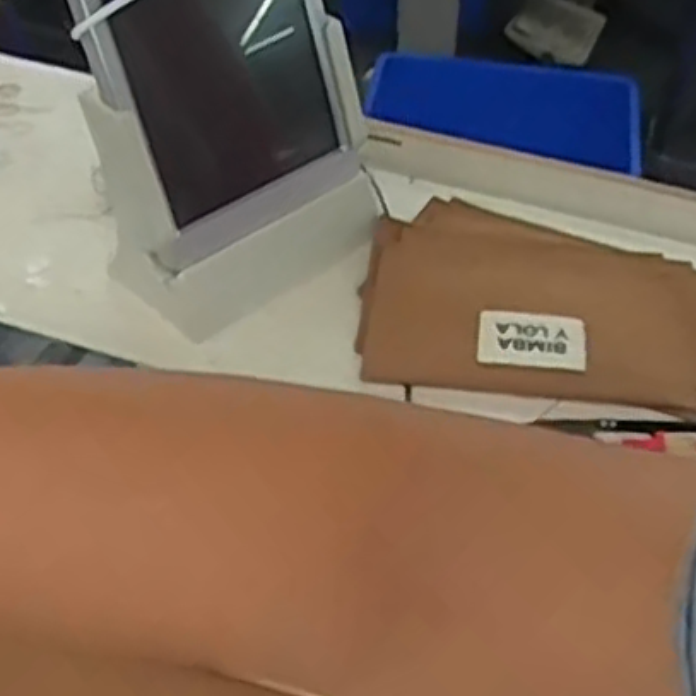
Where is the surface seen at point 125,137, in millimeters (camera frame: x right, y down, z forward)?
(-116, -110, 543)

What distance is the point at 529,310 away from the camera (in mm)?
602

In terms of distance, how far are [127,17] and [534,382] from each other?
0.390 metres

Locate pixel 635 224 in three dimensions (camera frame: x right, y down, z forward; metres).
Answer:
(0.188, -0.081, 0.682)

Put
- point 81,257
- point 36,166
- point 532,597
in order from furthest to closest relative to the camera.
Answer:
point 36,166 > point 81,257 > point 532,597

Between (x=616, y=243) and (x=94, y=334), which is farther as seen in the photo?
(x=616, y=243)

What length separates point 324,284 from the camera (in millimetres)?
619

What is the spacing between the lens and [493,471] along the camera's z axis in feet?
0.914

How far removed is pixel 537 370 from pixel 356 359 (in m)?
0.101

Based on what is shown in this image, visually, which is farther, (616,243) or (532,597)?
(616,243)

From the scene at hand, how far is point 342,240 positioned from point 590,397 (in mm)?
179

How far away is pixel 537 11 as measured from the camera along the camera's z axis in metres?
2.366

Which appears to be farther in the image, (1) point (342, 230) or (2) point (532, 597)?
(1) point (342, 230)

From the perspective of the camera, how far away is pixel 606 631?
25.4cm

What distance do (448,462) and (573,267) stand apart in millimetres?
375

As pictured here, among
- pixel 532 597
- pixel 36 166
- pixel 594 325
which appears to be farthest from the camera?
pixel 36 166

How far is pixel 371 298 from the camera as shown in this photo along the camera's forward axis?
619 mm

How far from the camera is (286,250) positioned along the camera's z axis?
2.016 feet

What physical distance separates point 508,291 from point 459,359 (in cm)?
6.3

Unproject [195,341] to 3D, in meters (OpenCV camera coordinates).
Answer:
(-0.087, -0.004, 0.600)

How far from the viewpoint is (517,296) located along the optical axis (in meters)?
0.610

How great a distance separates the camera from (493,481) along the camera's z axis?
277 millimetres

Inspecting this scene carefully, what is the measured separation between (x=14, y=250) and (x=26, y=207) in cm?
4.7
